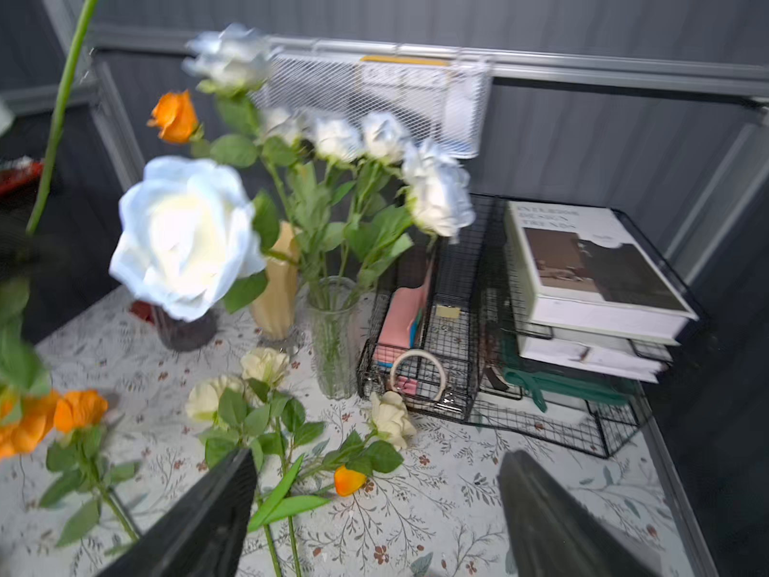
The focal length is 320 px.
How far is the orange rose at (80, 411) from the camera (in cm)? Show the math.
Physical size ~ 5.5 cm
Opposite edges: (74, 391), (85, 426)
Apparent size = sqrt((85 - 74)**2 + (426 - 391)**2) = 37 px
Depth = focal length * physical size / apparent size = 320 * 5.5 / 37 = 47.6 cm
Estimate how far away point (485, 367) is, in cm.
58.5
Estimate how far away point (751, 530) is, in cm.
38.2
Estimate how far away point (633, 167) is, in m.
0.521
